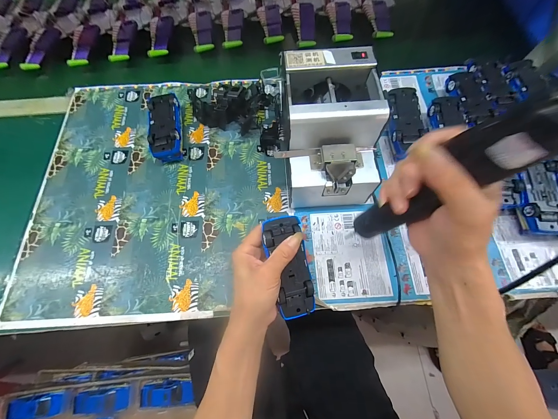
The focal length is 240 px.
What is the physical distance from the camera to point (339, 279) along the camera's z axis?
359 millimetres

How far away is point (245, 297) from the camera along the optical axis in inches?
10.69

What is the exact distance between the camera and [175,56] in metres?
0.559

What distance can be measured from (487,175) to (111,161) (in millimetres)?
533

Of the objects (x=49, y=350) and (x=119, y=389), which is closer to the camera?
(x=119, y=389)

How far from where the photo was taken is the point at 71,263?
0.371 m

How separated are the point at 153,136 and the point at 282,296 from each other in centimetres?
33.6

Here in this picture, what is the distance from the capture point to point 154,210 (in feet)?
1.321

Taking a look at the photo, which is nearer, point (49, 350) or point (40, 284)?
point (40, 284)

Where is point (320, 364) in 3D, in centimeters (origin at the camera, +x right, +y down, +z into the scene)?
(8.1, 30.5, 47.3)

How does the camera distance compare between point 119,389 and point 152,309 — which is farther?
point 119,389

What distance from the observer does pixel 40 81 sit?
0.540m

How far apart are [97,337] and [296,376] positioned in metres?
1.100

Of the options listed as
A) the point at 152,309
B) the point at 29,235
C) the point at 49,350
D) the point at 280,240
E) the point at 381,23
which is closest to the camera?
the point at 280,240

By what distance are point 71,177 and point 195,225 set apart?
0.822 ft

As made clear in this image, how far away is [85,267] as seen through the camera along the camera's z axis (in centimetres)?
37.0

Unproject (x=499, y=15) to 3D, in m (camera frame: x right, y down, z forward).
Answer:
(0.556, -0.490, 0.605)

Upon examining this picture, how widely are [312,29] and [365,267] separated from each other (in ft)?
1.759

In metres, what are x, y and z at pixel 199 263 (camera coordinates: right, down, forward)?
(-0.122, 0.083, 0.369)

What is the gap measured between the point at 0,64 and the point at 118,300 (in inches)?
22.86

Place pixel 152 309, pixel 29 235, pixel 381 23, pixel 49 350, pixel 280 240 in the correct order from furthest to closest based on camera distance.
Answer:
pixel 49 350, pixel 381 23, pixel 29 235, pixel 152 309, pixel 280 240

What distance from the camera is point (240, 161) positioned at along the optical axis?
434mm

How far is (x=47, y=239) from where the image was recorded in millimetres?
386
